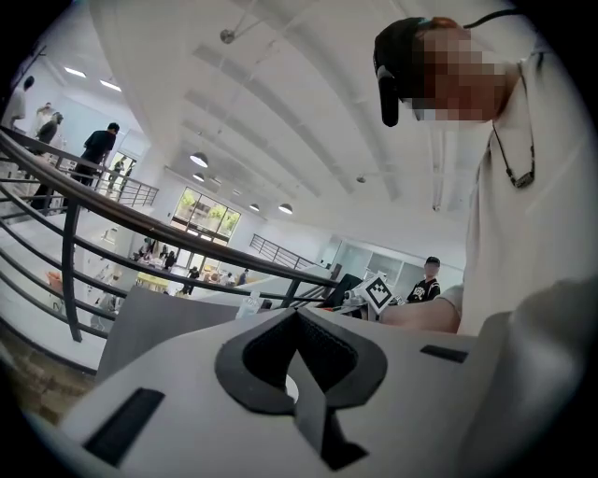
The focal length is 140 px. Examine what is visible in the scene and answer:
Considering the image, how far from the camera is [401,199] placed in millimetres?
3349

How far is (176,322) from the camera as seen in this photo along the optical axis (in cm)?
36.3

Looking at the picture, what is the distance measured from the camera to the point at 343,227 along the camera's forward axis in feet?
15.052

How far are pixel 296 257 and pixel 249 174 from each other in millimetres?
3980

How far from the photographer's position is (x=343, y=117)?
209.4 cm

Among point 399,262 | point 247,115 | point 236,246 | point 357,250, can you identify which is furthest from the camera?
point 236,246

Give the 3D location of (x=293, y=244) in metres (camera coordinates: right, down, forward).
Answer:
(-0.079, 0.256, 5.789)

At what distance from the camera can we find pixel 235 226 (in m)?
6.551

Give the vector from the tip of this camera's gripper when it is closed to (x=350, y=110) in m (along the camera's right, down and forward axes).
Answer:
(0.871, -2.090, 1.616)

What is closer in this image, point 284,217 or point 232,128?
point 232,128

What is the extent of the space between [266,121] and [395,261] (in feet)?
19.027

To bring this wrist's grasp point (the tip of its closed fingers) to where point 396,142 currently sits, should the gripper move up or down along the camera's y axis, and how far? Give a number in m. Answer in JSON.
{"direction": "up", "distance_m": 1.806}

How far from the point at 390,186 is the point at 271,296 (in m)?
3.703

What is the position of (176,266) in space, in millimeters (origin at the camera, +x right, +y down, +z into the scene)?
(-5634, 1355, 5466)

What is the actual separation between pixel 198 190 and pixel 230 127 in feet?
12.088

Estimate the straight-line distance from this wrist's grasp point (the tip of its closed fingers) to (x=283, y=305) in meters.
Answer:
1.061

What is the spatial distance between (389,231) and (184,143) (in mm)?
7828

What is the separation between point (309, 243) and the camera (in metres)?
5.342

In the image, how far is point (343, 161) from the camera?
3319 millimetres

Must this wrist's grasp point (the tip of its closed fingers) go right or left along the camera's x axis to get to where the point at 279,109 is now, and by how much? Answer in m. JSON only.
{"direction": "left", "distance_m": 0.346}

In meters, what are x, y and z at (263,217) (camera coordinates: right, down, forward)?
(-1.629, -1.024, 7.129)

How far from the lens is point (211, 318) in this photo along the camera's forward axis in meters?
0.491

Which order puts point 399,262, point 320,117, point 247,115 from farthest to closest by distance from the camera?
point 399,262, point 247,115, point 320,117

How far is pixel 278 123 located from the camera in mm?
2850

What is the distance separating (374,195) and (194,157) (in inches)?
197.91

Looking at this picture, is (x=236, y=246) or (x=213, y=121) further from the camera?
(x=236, y=246)

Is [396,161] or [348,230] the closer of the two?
[396,161]
